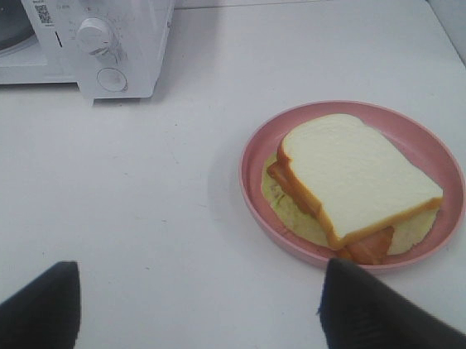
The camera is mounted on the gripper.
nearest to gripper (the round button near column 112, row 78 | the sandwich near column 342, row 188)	The sandwich.
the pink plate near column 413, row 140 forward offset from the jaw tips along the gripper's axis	32 cm.
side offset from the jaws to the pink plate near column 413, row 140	Right by 23 cm.
